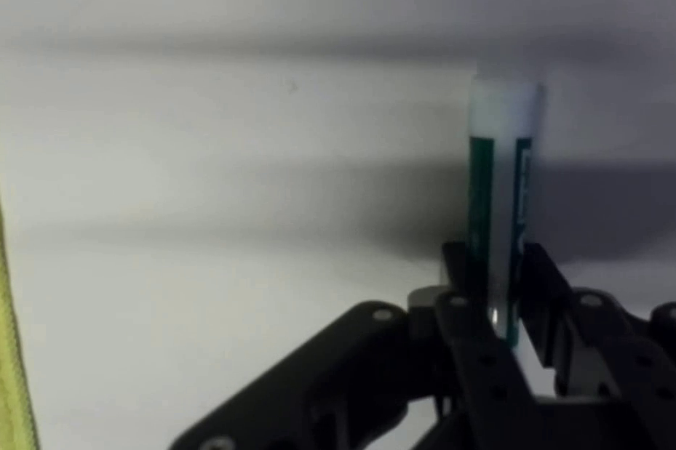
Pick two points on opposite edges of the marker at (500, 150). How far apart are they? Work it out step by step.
Physical size: about 6.7 cm
Edge pixels: (486, 293), (509, 73)
Apparent size = sqrt((509 - 486)^2 + (293 - 73)^2) = 221 px
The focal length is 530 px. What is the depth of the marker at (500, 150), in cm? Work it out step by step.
Depth = focal length * physical size / apparent size = 530 * 6.7 / 221 = 16.1 cm
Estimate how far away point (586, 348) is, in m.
0.111
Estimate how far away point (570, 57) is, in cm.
16.1
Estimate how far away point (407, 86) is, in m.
0.163
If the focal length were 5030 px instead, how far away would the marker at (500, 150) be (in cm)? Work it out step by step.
Depth = focal length * physical size / apparent size = 5030 * 6.7 / 221 = 152.5 cm
